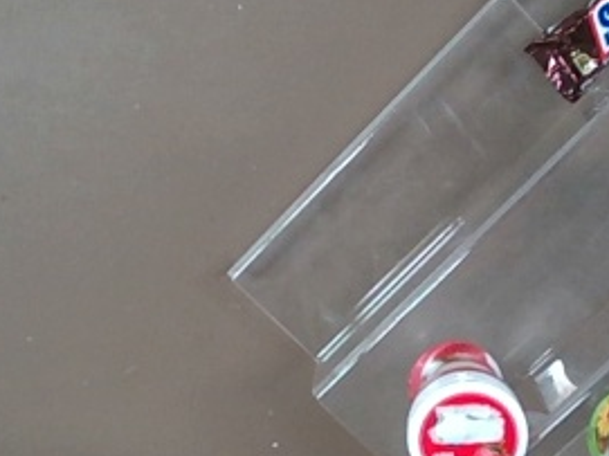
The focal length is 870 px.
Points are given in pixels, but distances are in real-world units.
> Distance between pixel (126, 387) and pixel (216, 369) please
6.1 centimeters
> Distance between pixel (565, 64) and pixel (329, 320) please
21.1 centimeters
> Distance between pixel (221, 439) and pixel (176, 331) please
7.8 centimeters
